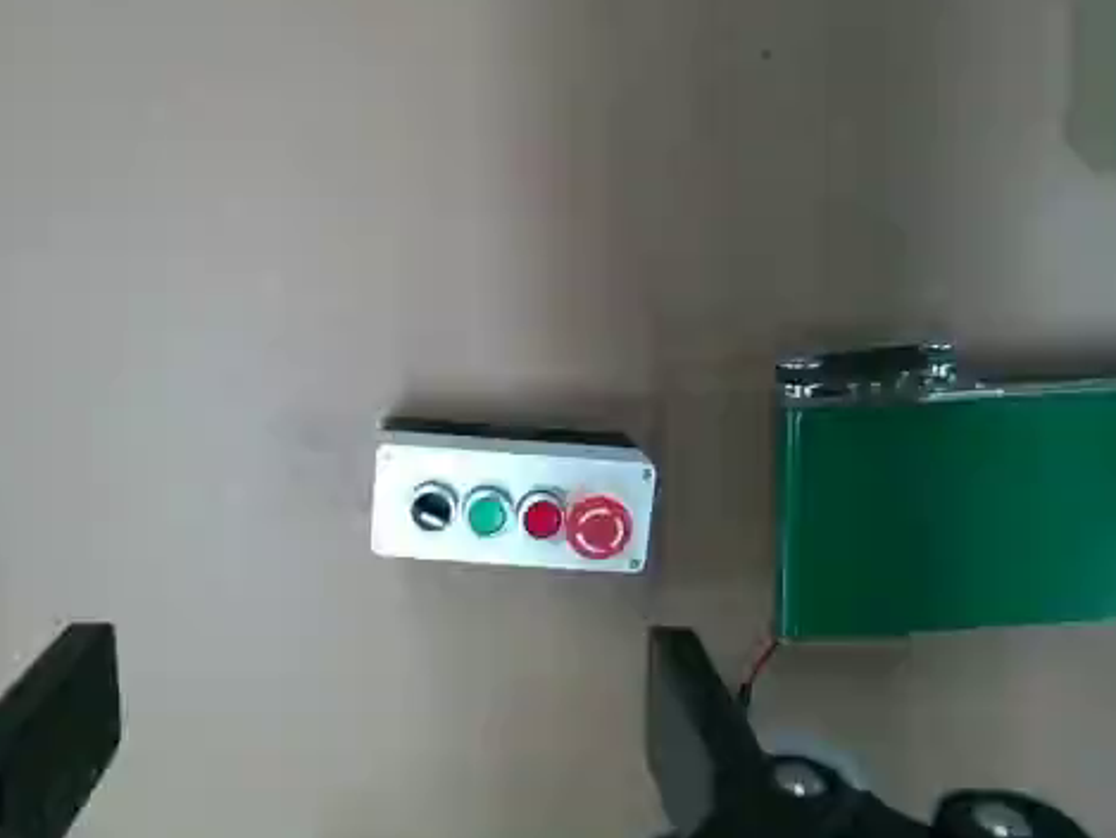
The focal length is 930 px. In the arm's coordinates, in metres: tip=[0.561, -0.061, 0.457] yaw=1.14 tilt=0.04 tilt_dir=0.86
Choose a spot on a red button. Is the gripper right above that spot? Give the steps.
Red button: at (600, 527)
Where the gripper would land: (410, 325)
Gap right in the picture ≈ 0.111 m
Gap up in the picture ≈ -0.110 m
Picture right, in the arm's axes = (cos(yaw), sin(yaw)) = (cos(1.14), sin(1.14)) = (0.418, 0.909)
Picture up, in the arm's axes = (-sin(yaw), cos(yaw)) = (-0.909, 0.418)
Move = gap right * picture right + gap up * picture up = 0.111 * (0.418, 0.909) + (-0.110) * (-0.909, 0.418) = (0.146, 0.055) m
Goal = tip + move = (0.561, -0.061) + (0.146, 0.055) = (0.707, -0.006) m
Distance to move = sqrt(0.146^2 + 0.055^2) = 0.156 m
Lined up (within 0.02 m)? 0.156 >= 0.02, so no
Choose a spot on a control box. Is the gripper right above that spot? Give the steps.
Control box: at (541, 498)
Where the gripper would land: (410, 325)
Gap right in the picture ≈ 0.077 m
Gap up in the picture ≈ -0.096 m
Picture right, in the arm's axes = (cos(yaw), sin(yaw)) = (cos(1.14), sin(1.14)) = (0.418, 0.909)
Picture up, in the arm's axes = (-sin(yaw), cos(yaw)) = (-0.909, 0.418)
Move = gap right * picture right + gap up * picture up = 0.077 * (0.418, 0.909) + (-0.096) * (-0.909, 0.418) = (0.119, 0.030) m
Goal = tip + move = (0.561, -0.061) + (0.119, 0.030) = (0.680, -0.031) m
Distance to move = sqrt(0.119^2 + 0.030^2) = 0.123 m
Lined up (within 0.02 m)? 0.123 >= 0.02, so no
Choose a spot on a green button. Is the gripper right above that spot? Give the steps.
Green button: at (488, 510)
Where the gripper would land: (410, 325)
Gap right in the picture ≈ 0.046 m
Gap up in the picture ≈ -0.102 m
Picture right, in the arm's axes = (cos(yaw), sin(yaw)) = (cos(1.14), sin(1.14)) = (0.418, 0.909)
Picture up, in the arm's axes = (-sin(yaw), cos(yaw)) = (-0.909, 0.418)
Move = gap right * picture right + gap up * picture up = 0.046 * (0.418, 0.909) + (-0.102) * (-0.909, 0.418) = (0.112, -0.001) m
Goal = tip + move = (0.561, -0.061) + (0.112, -0.001) = (0.673, -0.062) m
Distance to move = sqrt(0.112^2 + (-0.001)^2) = 0.112 m
Lined up (within 0.02 m)? 0.112 >= 0.02, so no
